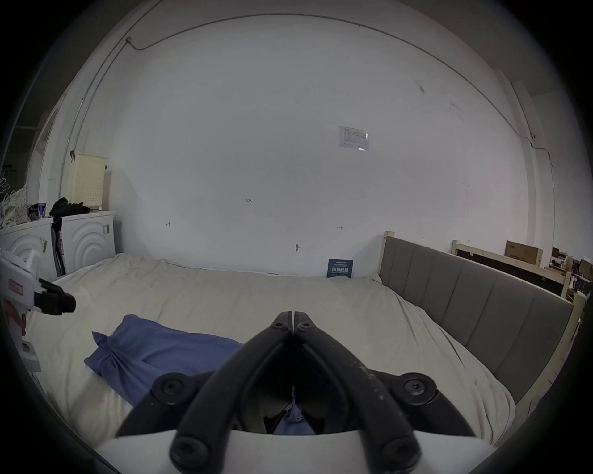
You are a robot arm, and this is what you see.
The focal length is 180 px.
Which object lies further away from the lens, the spot at pixel (411, 368) or the spot at pixel (221, 199)?
(A) the spot at pixel (411, 368)
(B) the spot at pixel (221, 199)
-> (B) the spot at pixel (221, 199)
Which object lies further away from the lens, the spot at pixel (343, 187) or the spot at pixel (394, 298)?
(A) the spot at pixel (343, 187)
(B) the spot at pixel (394, 298)
-> (A) the spot at pixel (343, 187)
Estimate the camera's range to the spot at pixel (328, 184).
(A) 110.9 cm
(B) 51.8 cm
-> (A) 110.9 cm
how far away is the spot at pixel (326, 168) from the camera in this shot
(A) 109.3 cm
(B) 176.4 cm
(C) 284.5 cm
-> (A) 109.3 cm
i need the depth for the spot at pixel (402, 171)
(A) 194.7 cm
(B) 597.7 cm
(C) 111.1 cm
(D) 341.1 cm
-> (C) 111.1 cm
Give the 3D distance separating the spot at pixel (411, 368) and the spot at pixel (343, 187).
(A) 105.6 cm
(B) 57.3 cm
-> (A) 105.6 cm
